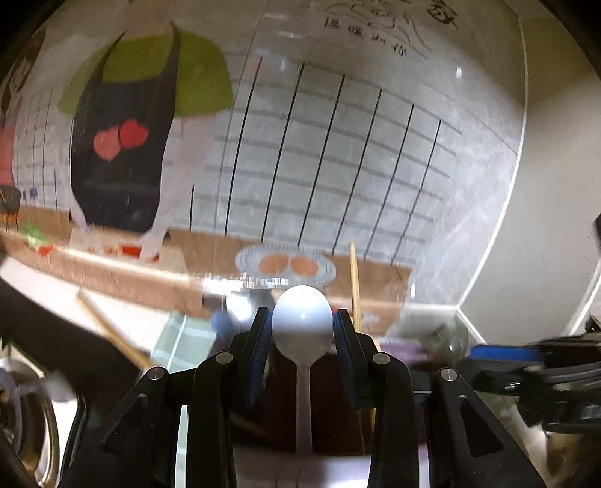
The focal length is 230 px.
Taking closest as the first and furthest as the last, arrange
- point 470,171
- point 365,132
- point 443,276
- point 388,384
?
point 388,384 < point 365,132 < point 470,171 < point 443,276

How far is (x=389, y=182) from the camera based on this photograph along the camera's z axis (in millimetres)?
232

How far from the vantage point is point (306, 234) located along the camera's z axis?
0.25 metres

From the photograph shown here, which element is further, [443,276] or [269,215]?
[443,276]

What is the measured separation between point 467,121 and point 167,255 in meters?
0.41

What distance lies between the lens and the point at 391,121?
0.20m

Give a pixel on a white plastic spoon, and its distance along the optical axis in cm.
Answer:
(302, 323), 12.4 cm

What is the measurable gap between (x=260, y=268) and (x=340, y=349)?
0.18 metres

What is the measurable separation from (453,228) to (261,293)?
0.880 feet

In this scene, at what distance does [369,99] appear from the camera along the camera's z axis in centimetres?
18.7

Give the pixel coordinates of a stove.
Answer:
(26, 413)

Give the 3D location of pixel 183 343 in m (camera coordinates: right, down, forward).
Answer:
(-0.136, 0.103, 0.227)

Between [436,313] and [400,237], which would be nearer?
[400,237]

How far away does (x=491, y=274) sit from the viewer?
0.28 metres

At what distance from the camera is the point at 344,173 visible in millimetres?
223

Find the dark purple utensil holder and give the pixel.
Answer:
[319,428]

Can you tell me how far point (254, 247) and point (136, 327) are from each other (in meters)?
0.18

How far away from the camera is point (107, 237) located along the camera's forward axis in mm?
221

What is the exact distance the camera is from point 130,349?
0.19 meters

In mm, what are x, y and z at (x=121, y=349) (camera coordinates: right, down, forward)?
(-204, 108, 185)
